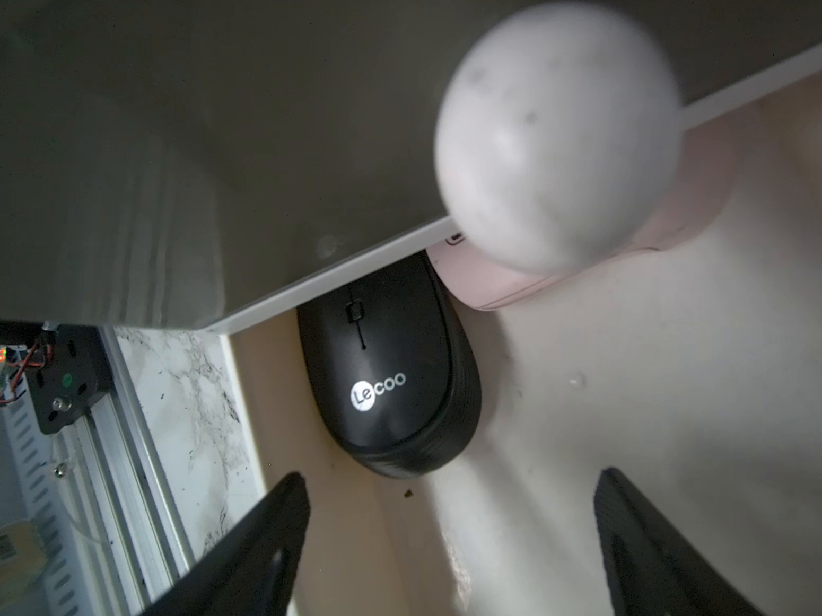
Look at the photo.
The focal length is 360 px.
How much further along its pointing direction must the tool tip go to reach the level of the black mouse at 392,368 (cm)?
5.1 cm

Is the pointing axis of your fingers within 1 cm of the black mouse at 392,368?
no

